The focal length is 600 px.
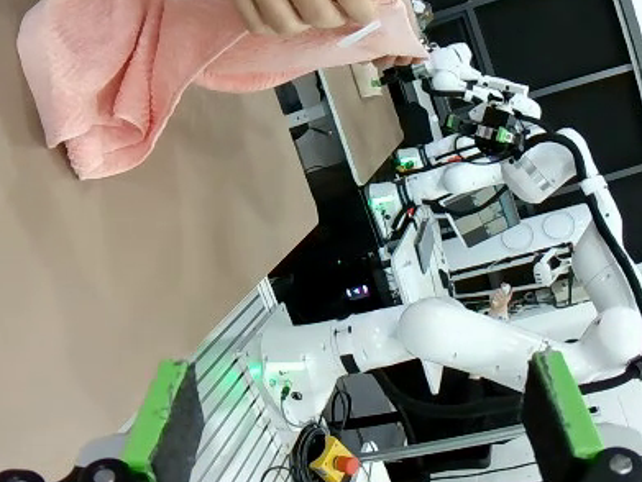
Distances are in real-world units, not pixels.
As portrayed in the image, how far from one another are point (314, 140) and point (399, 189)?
38.12 inches

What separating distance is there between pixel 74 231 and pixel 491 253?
2889mm

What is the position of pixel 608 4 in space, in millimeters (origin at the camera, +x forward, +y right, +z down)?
(3626, 2012, -1662)

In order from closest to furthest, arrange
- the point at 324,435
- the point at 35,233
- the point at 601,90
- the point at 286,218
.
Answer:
the point at 35,233 → the point at 286,218 → the point at 324,435 → the point at 601,90

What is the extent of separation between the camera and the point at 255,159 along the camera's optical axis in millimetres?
1031

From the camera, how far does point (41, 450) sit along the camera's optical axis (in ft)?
1.516

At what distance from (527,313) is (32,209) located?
4.654 meters

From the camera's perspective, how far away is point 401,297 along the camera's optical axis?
2158 mm

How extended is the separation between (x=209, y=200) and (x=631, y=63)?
3.863 metres

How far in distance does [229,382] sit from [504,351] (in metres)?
0.482

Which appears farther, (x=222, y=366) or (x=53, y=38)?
(x=222, y=366)

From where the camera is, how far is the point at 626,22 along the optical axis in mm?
3548

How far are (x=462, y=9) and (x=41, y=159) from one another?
3.957 meters

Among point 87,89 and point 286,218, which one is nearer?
point 87,89

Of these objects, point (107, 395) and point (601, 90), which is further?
point (601, 90)

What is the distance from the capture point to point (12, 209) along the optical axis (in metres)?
0.501

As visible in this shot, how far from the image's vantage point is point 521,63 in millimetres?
3965

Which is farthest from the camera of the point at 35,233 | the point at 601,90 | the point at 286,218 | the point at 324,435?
the point at 601,90

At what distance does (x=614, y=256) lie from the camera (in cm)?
95.2

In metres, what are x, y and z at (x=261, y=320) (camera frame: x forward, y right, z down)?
(1.216, -0.122, 0.164)

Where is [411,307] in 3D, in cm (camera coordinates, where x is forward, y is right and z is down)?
(104.6, 15.9, 11.9)

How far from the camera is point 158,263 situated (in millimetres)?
701

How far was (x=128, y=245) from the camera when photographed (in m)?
0.657
